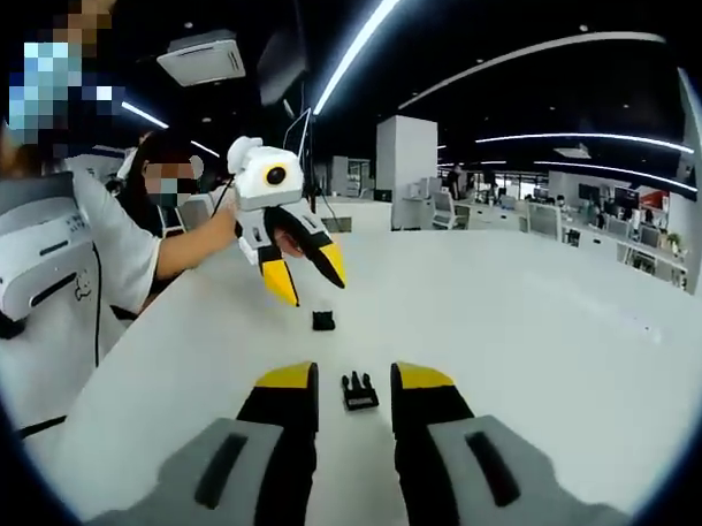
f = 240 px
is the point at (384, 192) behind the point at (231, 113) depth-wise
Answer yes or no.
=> Yes
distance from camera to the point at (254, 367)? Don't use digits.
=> Sixteen centimetres
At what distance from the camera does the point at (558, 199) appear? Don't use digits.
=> Three hundred eighty-two centimetres
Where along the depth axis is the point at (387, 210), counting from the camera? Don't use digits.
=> Two hundred twenty-four centimetres
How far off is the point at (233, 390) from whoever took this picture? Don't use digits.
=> Fourteen centimetres
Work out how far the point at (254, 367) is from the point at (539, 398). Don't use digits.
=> Twenty-one centimetres
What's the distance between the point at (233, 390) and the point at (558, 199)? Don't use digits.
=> Six hundred sixteen centimetres
